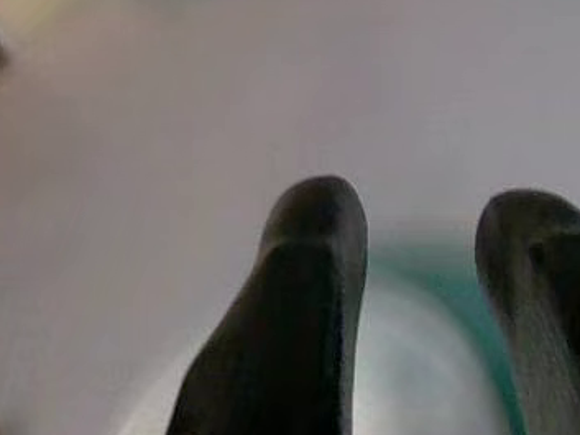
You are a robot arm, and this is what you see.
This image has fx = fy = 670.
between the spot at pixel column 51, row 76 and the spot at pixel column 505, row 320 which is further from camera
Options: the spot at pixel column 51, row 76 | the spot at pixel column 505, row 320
the spot at pixel column 51, row 76
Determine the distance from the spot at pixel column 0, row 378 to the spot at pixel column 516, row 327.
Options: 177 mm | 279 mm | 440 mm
440 mm
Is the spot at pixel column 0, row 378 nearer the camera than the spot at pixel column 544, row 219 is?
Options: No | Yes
No
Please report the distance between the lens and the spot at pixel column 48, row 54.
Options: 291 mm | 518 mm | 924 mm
924 mm
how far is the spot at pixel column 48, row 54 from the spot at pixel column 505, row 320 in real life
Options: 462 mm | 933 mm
933 mm
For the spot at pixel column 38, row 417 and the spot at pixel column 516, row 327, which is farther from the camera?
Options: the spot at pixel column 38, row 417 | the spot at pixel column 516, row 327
the spot at pixel column 38, row 417
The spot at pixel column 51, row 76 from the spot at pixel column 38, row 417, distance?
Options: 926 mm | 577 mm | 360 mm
577 mm
